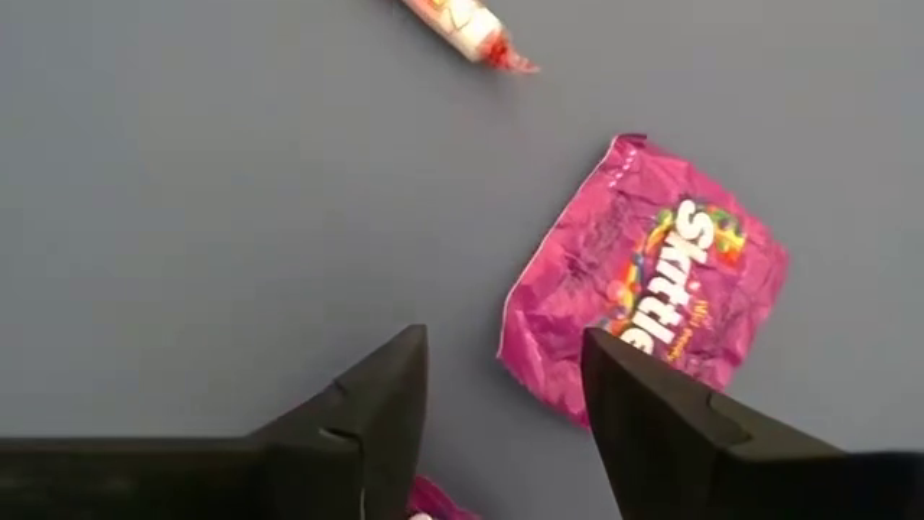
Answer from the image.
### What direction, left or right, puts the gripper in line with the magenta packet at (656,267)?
Right.

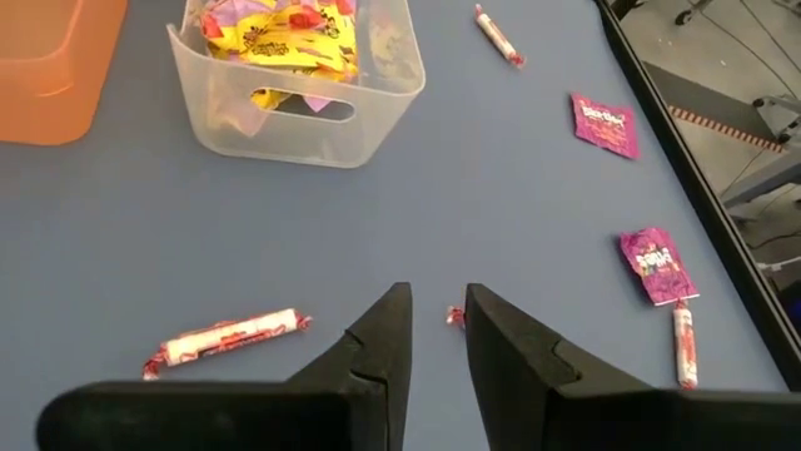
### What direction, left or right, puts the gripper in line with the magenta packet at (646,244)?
Right.

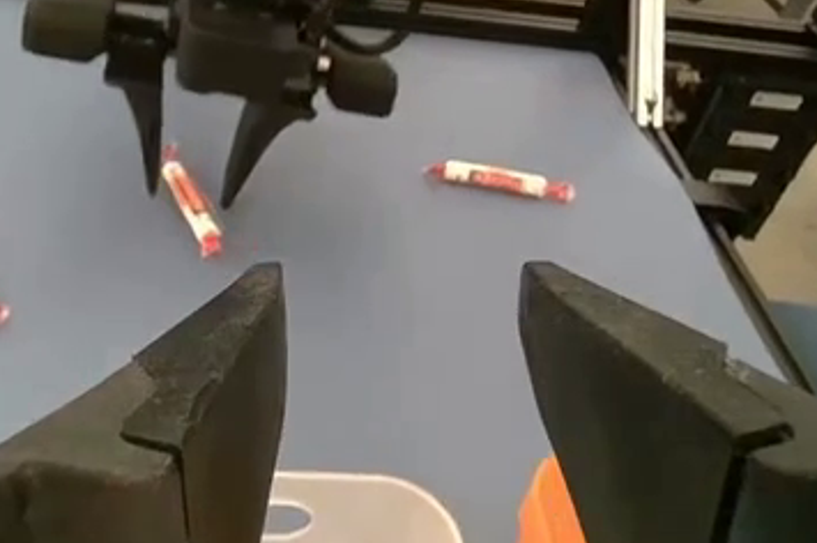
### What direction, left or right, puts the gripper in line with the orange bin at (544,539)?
Right.

